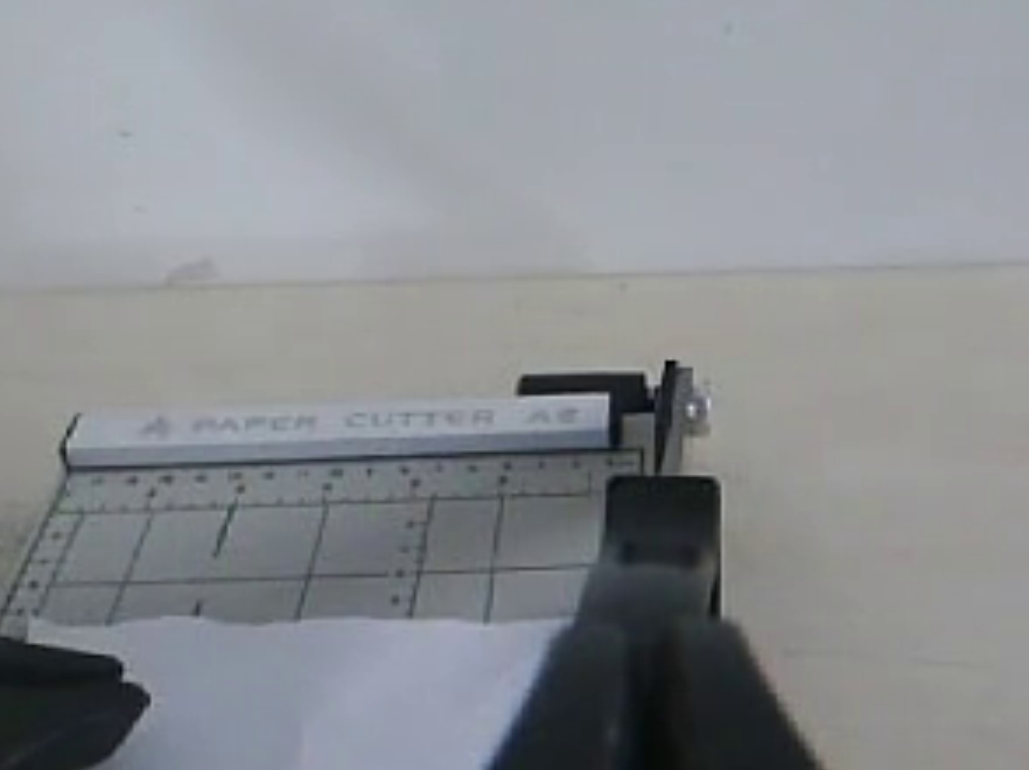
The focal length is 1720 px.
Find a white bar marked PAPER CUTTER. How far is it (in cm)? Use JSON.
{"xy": [344, 428], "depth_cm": 51.0}
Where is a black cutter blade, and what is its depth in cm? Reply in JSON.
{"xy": [670, 432], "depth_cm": 50.8}
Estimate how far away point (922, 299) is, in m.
0.628
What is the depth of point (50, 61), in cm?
62.2
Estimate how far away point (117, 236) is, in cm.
66.2
